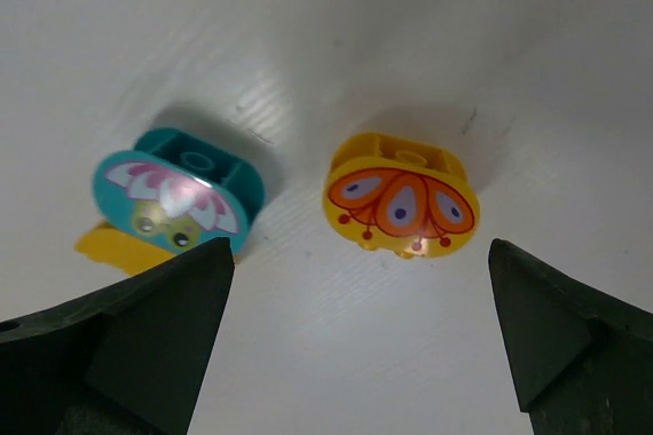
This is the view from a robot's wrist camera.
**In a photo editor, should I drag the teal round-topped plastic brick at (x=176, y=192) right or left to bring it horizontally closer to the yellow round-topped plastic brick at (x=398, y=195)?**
right

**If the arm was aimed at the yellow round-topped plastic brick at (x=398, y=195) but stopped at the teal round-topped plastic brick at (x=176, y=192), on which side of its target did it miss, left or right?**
left

